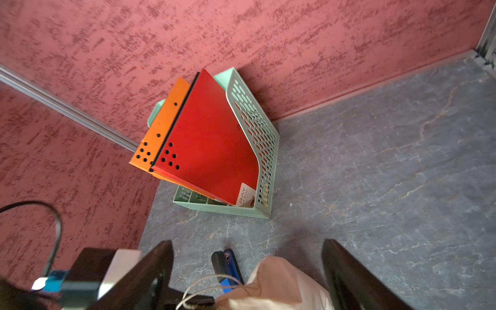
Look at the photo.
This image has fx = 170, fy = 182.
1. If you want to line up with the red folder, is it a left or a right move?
Should be left.
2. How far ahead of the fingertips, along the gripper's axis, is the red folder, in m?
Something like 0.273m.
